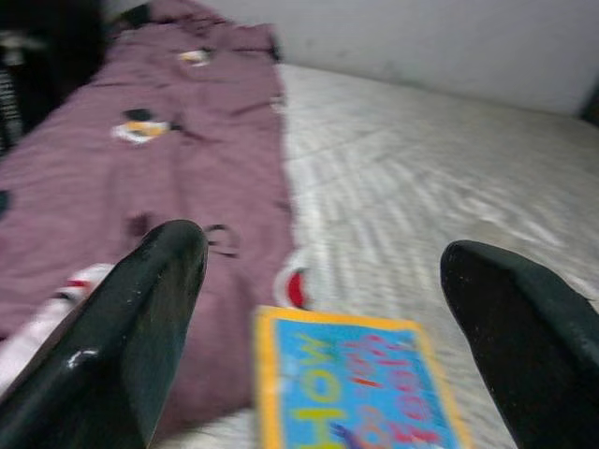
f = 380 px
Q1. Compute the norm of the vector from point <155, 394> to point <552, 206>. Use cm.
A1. 90.3

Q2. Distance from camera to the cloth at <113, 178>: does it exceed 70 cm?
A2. no

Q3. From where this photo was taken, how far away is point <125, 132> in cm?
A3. 64.7

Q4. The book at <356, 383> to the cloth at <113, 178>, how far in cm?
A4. 41.1

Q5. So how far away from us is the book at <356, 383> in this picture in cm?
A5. 33.7

